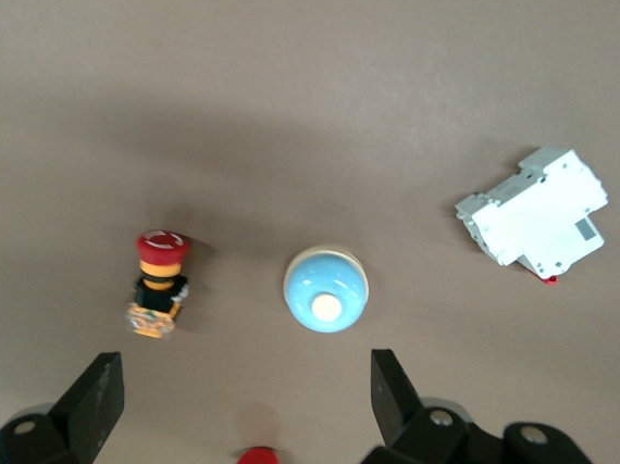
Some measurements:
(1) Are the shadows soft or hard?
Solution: Soft
(2) You're trying to reach the point at 161,285. Move left or right?
Solution: left
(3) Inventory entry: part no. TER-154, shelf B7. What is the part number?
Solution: The part number is TER-154.
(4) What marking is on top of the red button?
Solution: It has white curved arrow-like markings.
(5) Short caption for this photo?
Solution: Electrical parts and a blue dome below a gripper
